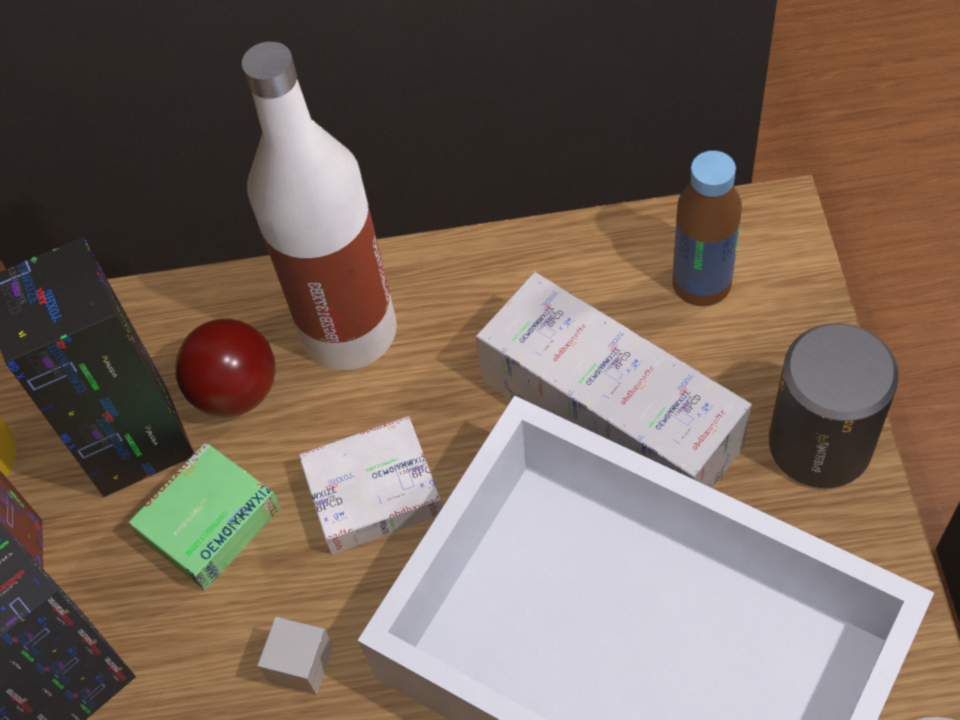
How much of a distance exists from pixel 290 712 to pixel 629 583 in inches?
9.68

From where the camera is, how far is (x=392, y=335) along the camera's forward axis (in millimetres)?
1069

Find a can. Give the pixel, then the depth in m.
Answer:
(831, 404), 0.891 m

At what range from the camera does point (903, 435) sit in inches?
78.27

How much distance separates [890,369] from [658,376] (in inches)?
6.14

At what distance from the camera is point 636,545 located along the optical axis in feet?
3.173

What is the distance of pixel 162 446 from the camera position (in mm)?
1005

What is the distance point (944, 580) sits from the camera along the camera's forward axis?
1872 millimetres

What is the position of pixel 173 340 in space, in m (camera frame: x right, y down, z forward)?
(-0.242, -0.015, 1.090)

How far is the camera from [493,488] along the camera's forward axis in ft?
3.120

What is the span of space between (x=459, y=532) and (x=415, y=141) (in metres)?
0.491

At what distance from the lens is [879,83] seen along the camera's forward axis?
2326 millimetres

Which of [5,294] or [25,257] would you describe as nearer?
[5,294]

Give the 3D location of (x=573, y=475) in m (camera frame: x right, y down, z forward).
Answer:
(0.066, 0.081, 0.974)

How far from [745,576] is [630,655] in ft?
0.320

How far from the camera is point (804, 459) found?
0.949 meters

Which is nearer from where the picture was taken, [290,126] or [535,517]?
[290,126]

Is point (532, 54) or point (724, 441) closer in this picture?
point (724, 441)
